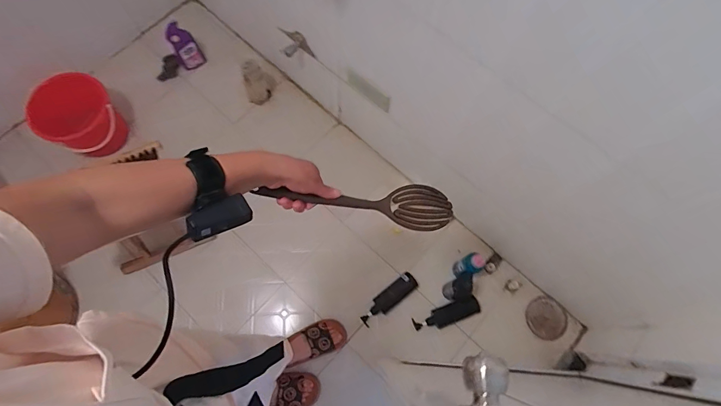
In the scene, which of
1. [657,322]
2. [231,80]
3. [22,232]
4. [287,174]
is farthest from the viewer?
[231,80]

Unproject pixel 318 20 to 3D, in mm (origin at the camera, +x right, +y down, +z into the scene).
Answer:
(-136, -586, 1262)

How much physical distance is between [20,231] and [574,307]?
1.458m

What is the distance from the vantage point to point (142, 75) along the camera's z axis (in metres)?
1.460

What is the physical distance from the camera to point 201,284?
4.374ft

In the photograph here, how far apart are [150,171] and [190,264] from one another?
1.012 meters

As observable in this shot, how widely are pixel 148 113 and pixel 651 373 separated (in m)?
1.799

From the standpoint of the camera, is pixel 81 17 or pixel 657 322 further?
pixel 81 17

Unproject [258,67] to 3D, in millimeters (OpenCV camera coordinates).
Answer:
(-361, -479, 1387)

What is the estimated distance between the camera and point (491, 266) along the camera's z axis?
54.99 inches

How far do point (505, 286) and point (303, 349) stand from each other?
72.6 centimetres

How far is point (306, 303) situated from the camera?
1377 mm

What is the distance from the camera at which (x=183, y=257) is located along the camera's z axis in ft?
4.338

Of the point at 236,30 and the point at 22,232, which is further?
the point at 236,30

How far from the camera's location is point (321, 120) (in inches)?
59.86

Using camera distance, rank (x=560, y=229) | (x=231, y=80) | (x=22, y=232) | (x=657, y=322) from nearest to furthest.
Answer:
(x=22, y=232)
(x=657, y=322)
(x=560, y=229)
(x=231, y=80)

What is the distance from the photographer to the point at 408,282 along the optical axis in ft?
4.402

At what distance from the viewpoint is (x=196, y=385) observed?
1.370 feet

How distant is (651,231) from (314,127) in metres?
1.165

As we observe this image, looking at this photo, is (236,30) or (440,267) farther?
(236,30)

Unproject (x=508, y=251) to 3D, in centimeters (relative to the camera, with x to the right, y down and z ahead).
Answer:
(52.1, 16.9, 137.8)

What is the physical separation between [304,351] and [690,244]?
3.724ft

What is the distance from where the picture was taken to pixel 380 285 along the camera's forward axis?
134.5cm
